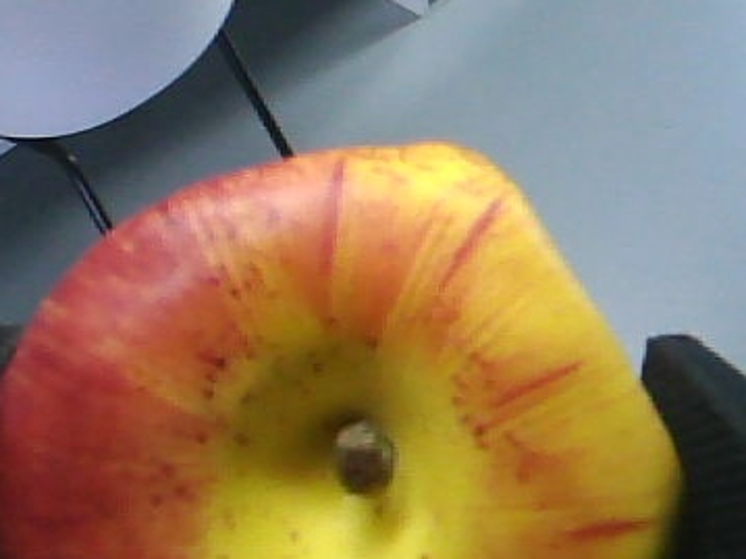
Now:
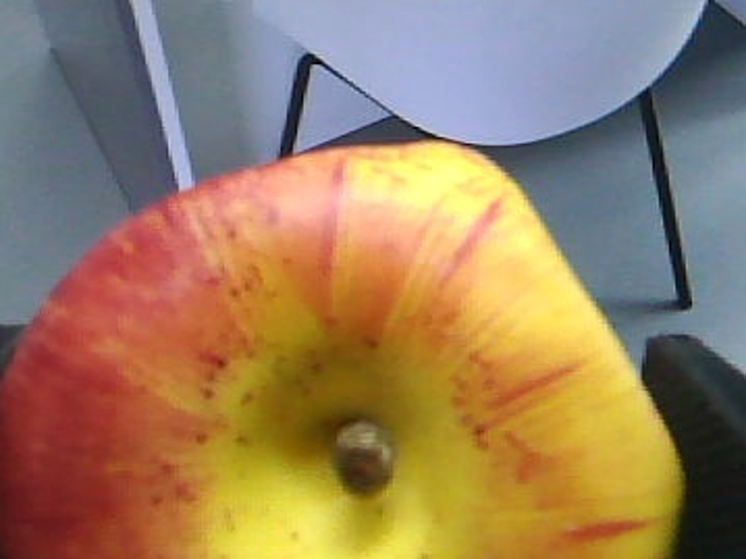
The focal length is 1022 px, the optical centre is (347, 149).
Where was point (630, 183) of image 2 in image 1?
[269, 141]
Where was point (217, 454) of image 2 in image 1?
moved
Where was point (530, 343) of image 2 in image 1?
moved
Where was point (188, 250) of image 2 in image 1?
moved
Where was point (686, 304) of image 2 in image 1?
hidden
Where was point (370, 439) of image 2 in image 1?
moved
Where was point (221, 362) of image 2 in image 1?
moved
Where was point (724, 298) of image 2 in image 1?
hidden
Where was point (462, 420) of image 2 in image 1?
moved
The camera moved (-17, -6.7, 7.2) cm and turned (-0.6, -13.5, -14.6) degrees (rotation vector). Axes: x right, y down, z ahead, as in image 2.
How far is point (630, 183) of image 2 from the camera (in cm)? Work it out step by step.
In image 1: (269, 141)
Lens distortion: small
Corrected for the turn = (269, 141) rotated by (0.6, 13.5, 14.6) degrees = (515, 141)
Disparity in x = 515 - 630 = -115 px
Pixels from centre = 515 - 347 = 168 px
Depth = (focal length × move right - pixels from centre × move ahead) / disparity = (1022 × (-17) - 168 × 7.2) / (-115) = (-17374 - 1209.6) / (-115) = -18583.6 / (-115) = 161.6 cm
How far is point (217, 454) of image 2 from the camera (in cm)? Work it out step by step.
In image 1: it moved, so can't triangulate
Depth ≈ 10.2 cm
